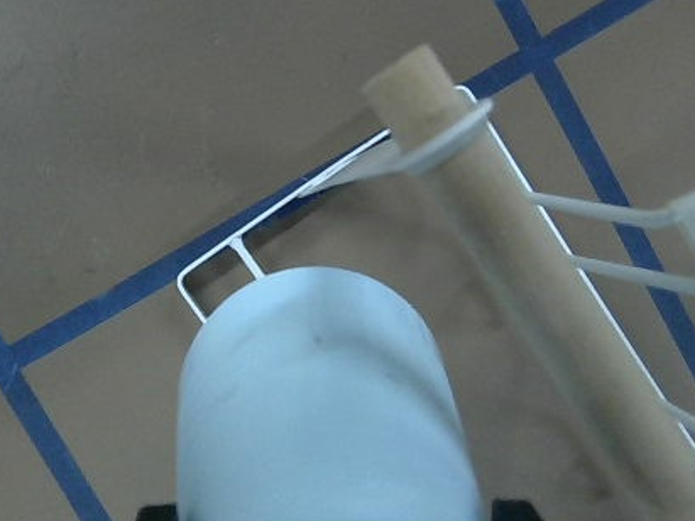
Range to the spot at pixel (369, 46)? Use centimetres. 30.5
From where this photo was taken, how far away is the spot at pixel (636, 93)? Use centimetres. 32.3
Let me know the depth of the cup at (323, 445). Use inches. 5.5
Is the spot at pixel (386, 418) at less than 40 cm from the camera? Yes.
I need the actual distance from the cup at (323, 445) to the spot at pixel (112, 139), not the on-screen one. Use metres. 0.188
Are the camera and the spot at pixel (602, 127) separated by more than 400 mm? No.
